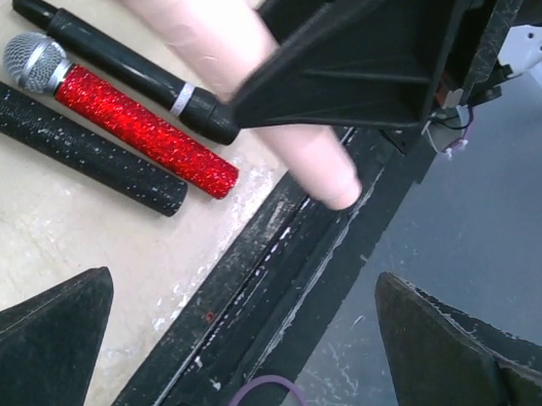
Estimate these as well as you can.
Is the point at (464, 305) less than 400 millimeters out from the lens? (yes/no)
No
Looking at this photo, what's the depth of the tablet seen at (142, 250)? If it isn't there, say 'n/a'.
n/a
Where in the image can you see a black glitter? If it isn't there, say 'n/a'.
(60, 137)
